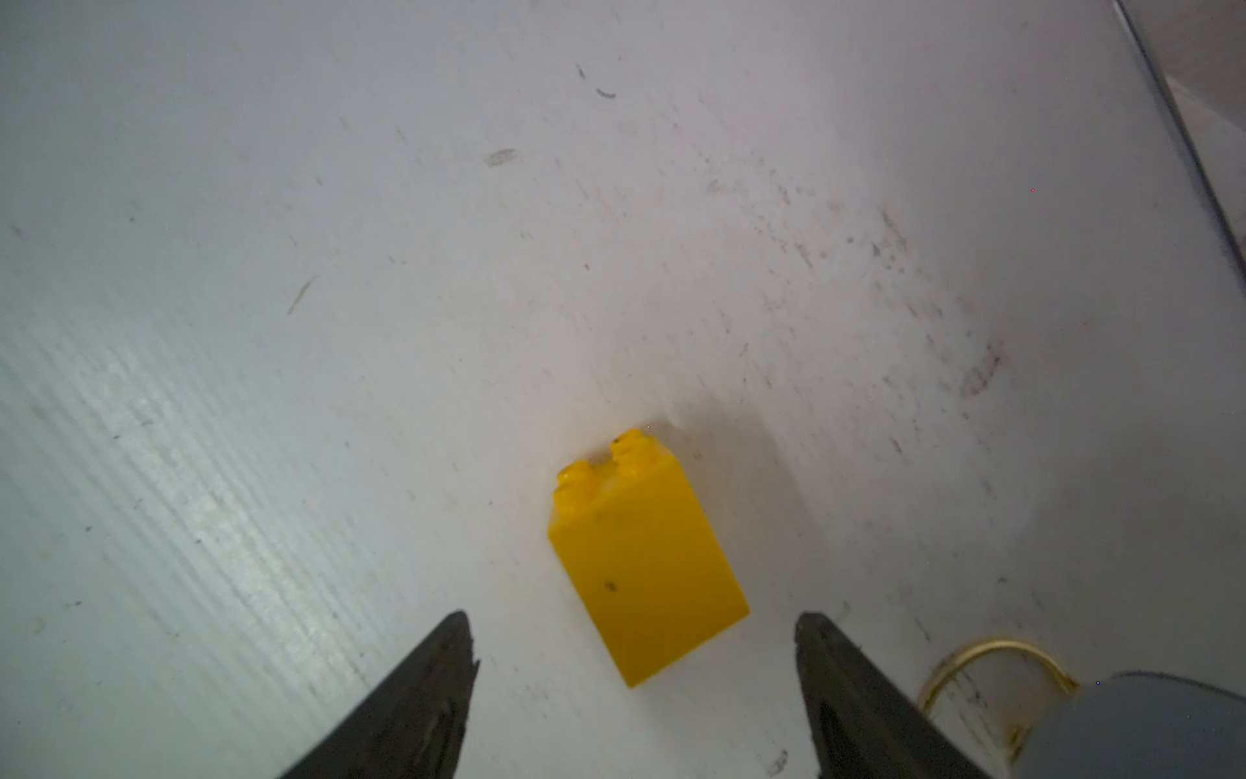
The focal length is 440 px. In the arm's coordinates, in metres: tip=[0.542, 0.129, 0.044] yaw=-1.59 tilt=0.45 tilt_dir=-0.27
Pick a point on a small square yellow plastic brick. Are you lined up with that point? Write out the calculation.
Small square yellow plastic brick: pixel (633, 542)
Going straight down, the gripper lands at: (623, 630)
Offset right in the picture ≈ 0.003 m
Offset up in the picture ≈ 0.018 m
Picture right, in the arm's axes = (cos(yaw), sin(yaw)) = (cos(-1.59), sin(-1.59)) = (-0.019, -1.000)
Picture up, in the arm's axes = (-sin(yaw), cos(yaw)) = (1.000, -0.019)
Move = offset right * picture right + offset up * picture up = 0.003 * (-0.019, -1.000) + 0.018 * (1.000, -0.019) = (0.018, -0.003) m
Goal = tip + move = (0.542, 0.129) + (0.018, -0.003) = (0.560, 0.126) m
Length of the move = sqrt(0.018^2 + (-0.003)^2) = 0.018 m
Lined up (within 0.02 m)? 0.018 < 0.02, so yes
